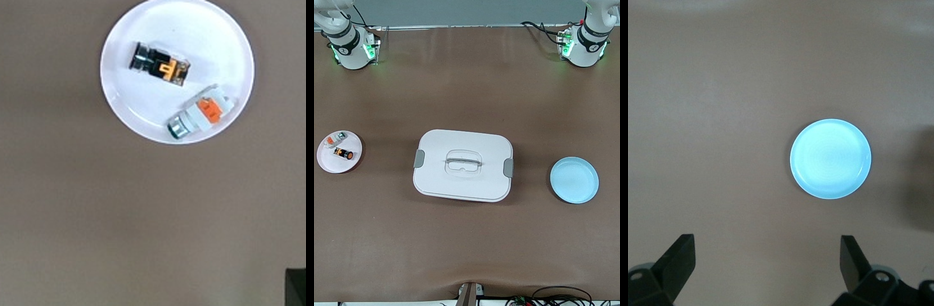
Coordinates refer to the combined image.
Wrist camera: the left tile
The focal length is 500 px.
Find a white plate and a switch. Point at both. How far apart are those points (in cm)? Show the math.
White plate: pixel (146, 99), depth: about 62.3 cm
Switch: pixel (158, 63), depth: about 57.9 cm
Difference across the image: about 4.5 cm
Depth difference = 62.3 - 57.9 = 4.4 cm
Straight-line distance = sqrt(difference across the image^2 + depth difference^2) = sqrt(4.5^2 + 4.4^2) = 6.3 cm
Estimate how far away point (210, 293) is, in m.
0.719
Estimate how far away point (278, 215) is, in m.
0.674
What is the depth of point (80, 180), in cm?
67.0
